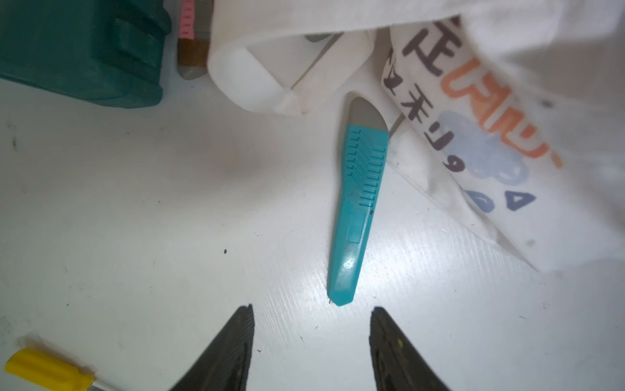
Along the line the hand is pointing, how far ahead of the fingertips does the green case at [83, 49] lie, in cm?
Approximately 7.8 cm.
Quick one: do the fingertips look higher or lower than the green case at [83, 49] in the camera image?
Lower.
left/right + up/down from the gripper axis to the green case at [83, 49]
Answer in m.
0.125 m to the left / 0.101 m up.
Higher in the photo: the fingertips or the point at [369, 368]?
The fingertips.
